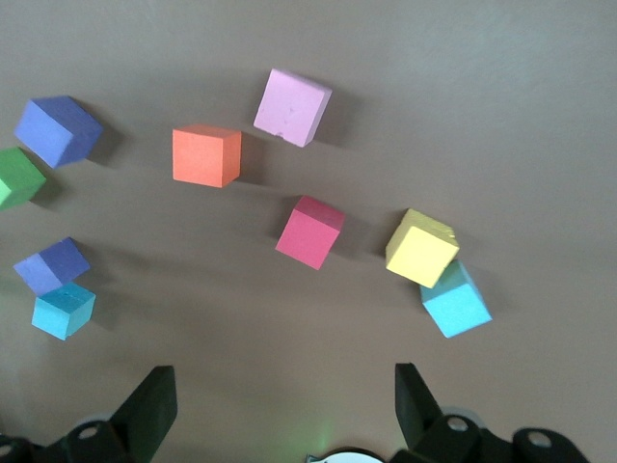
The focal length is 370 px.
[request] left or right: which way does the orange block seen at [206, 149] go to reach the light blue block seen at [455, 304]?
[reply] right
[request] Is the yellow block seen at [422, 246] situated within 38 cm of the tips of the gripper's fingers, straight-line? True or false?
[reply] true
[request] Versus the yellow block seen at [422, 246], is the pink block seen at [294, 101] further right or further left in the image?
[reply] left
[request] Relative to the photo, should the pink block seen at [294, 101] be pushed down or up so it arrives at the light blue block seen at [455, 304]?
[reply] down
[request] To put the orange block seen at [206, 149] at the yellow block seen at [422, 246], which way in the frame must it move? Answer with up or down.
[reply] down
